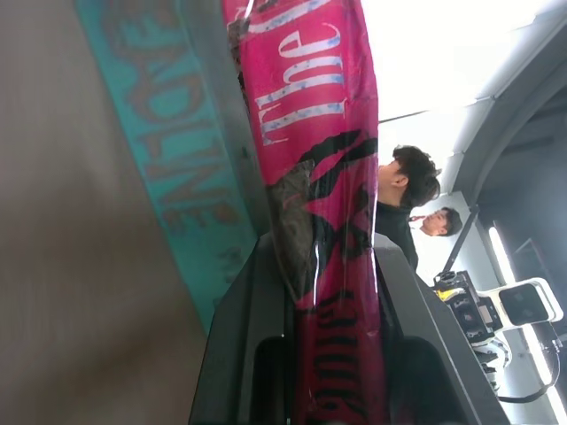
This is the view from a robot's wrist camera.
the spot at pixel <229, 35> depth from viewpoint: 7.0 centimeters.
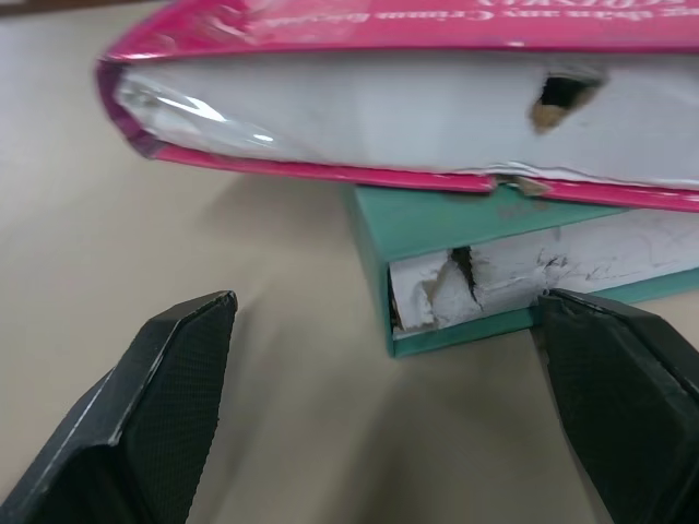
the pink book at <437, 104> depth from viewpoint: 7.9 centimeters.
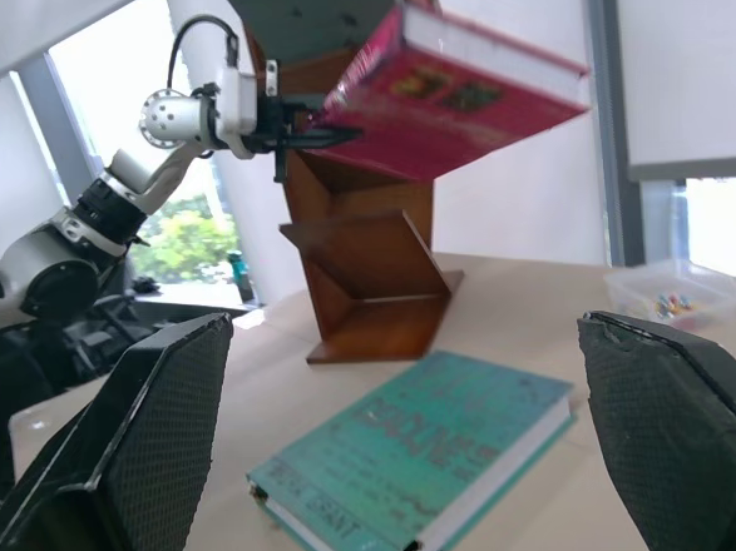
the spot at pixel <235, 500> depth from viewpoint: 43.4 centimeters.
